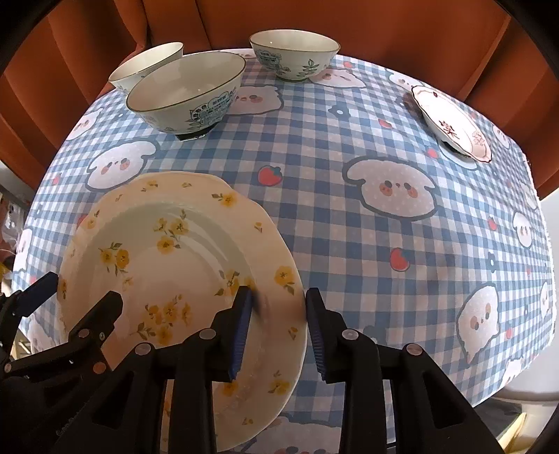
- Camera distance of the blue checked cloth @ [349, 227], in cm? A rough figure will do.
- Somewhere near 18 centimetres.
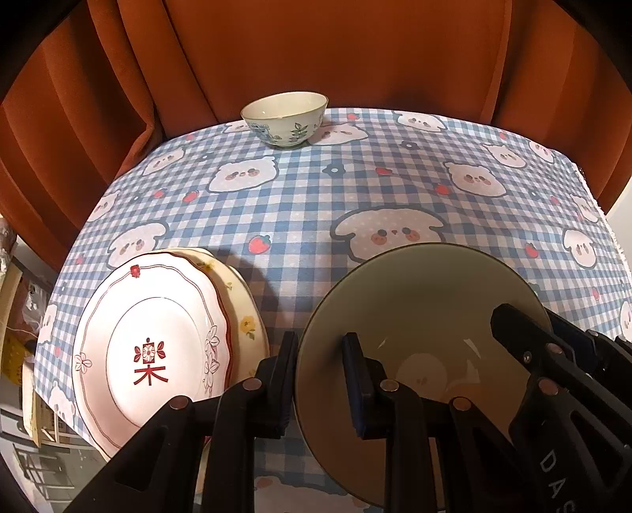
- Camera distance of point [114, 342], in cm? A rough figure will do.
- Somewhere near 16 centimetres.
